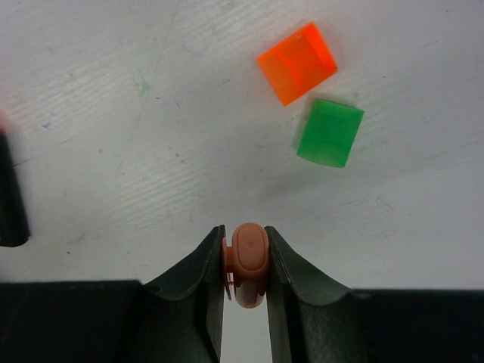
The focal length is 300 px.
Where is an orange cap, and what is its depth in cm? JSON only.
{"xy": [299, 62], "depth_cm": 13.6}
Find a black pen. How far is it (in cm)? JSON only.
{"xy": [13, 224], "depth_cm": 18.3}
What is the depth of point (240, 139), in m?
0.17
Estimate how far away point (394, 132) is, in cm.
15.9
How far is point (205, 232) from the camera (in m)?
0.19
